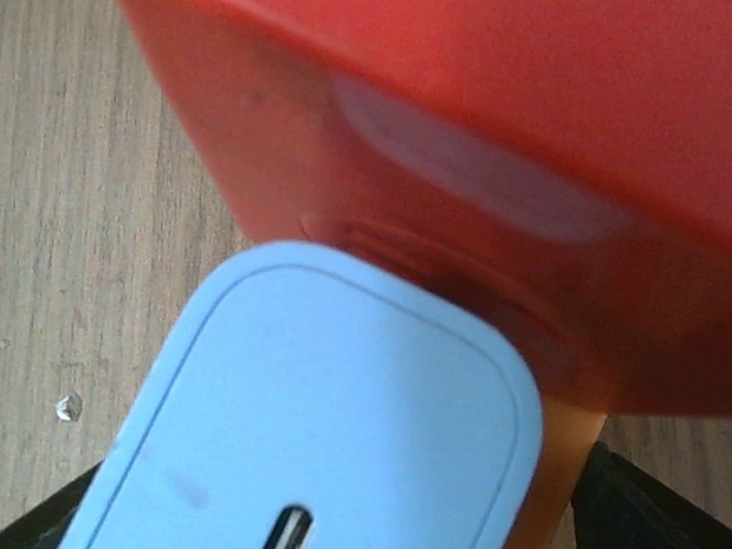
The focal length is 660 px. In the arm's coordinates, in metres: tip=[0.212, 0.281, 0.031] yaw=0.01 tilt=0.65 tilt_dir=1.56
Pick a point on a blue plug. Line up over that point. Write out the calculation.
Blue plug: pixel (306, 501)
Going straight down, the gripper lands at: (361, 493)
Gap right in the picture ≈ -0.005 m
Gap up in the picture ≈ 0.005 m
Picture right, in the arm's axes = (cos(yaw), sin(yaw)) = (cos(0.01), sin(0.01)) = (1.000, 0.010)
Picture up, in the arm's axes = (-sin(yaw), cos(yaw)) = (-0.010, 1.000)
Move = gap right * picture right + gap up * picture up = -0.005 * (1.000, 0.010) + 0.005 * (-0.010, 1.000) = (-0.005, 0.005) m
Target = tip + move = (0.212, 0.281) + (-0.005, 0.005) = (0.207, 0.286) m
Distance to move = sqrt((-0.005)^2 + 0.005^2) = 0.007 m
Already lined up (within 0.02 m)? 0.007 < 0.02, so yes
